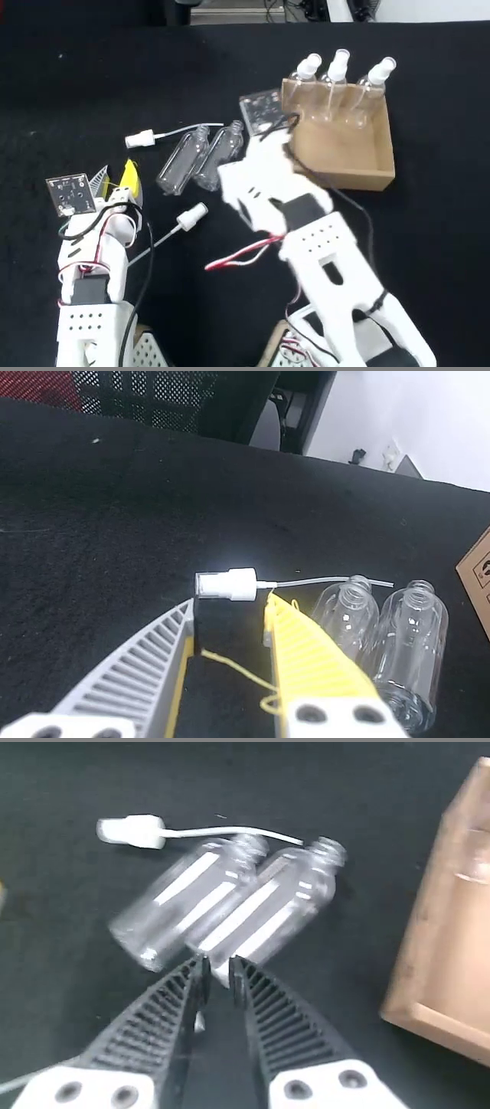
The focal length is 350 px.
1. Between point (x=71, y=1084) and the bottles at (x=187, y=898), how far is it (cm)?
13.7 centimeters
2. From the camera, how far is the bottles at (x=187, y=898) (cm)?
20.4 centimeters
3. I wonder if point (x=400, y=775) is further away from the camera than point (x=213, y=1051).
yes
